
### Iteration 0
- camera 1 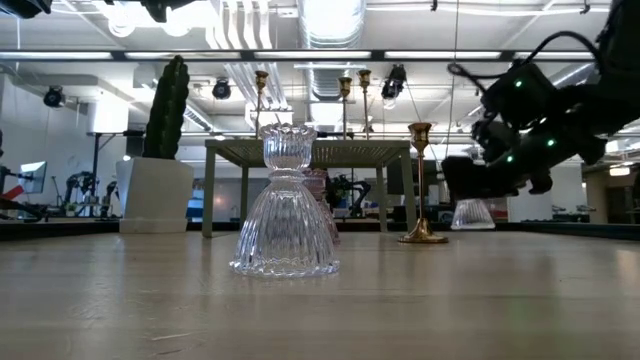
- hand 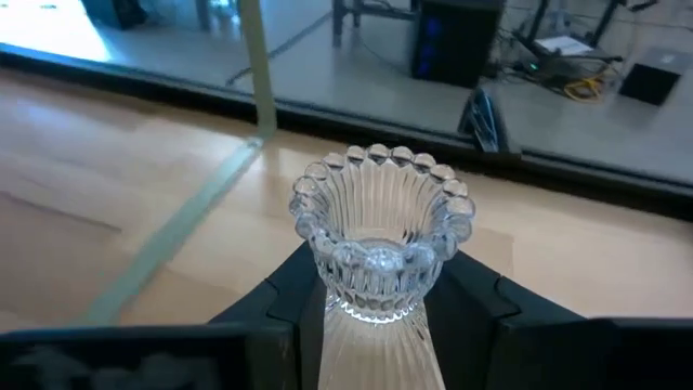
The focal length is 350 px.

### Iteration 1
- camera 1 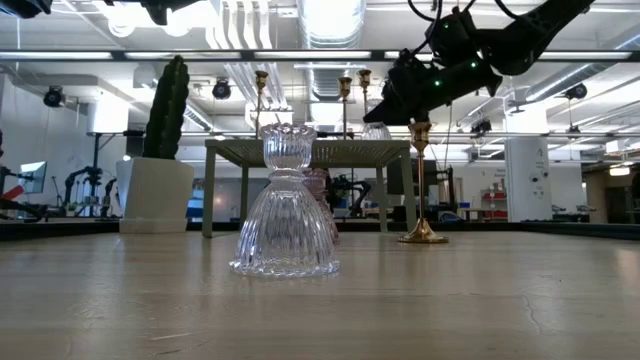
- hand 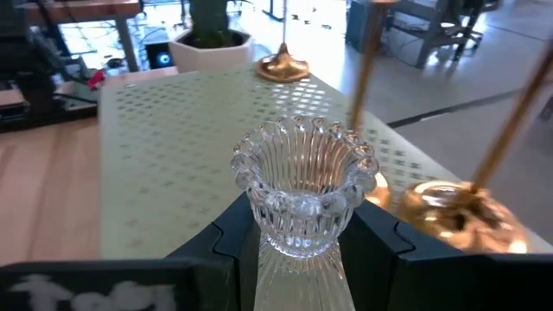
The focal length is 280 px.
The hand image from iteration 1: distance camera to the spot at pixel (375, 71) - 2863 millimetres
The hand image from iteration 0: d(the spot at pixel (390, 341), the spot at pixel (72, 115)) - 300 millimetres
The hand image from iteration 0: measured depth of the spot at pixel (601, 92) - 2366 millimetres
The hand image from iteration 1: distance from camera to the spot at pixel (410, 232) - 69 millimetres
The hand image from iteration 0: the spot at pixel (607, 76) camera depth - 2465 millimetres
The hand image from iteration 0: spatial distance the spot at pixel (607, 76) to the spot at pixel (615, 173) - 2917 millimetres
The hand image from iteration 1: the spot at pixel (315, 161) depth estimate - 101 millimetres
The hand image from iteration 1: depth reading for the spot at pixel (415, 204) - 166 millimetres
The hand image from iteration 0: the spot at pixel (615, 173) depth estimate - 229 millimetres
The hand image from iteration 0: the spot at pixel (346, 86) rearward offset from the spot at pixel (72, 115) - 2011 millimetres
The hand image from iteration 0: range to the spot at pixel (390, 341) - 149 millimetres
